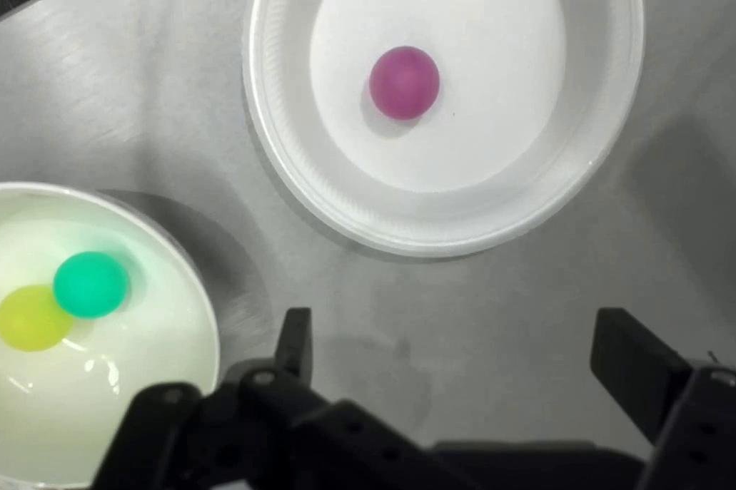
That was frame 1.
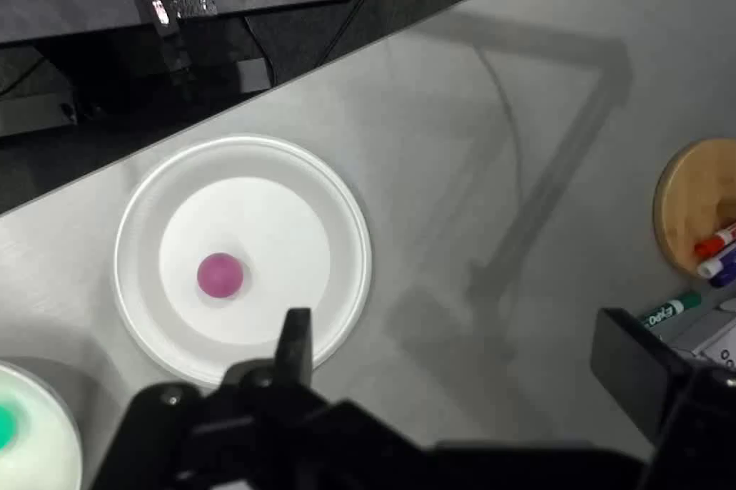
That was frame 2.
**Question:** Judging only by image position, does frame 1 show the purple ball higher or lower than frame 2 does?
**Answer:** higher

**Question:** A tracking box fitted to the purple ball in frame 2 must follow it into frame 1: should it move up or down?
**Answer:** up

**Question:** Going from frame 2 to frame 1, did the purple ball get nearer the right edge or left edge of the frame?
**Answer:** right edge

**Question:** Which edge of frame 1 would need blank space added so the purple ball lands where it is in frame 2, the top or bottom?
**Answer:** top

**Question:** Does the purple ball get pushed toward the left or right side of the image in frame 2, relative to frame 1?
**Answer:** left

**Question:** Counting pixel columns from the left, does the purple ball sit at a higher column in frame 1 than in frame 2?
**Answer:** yes

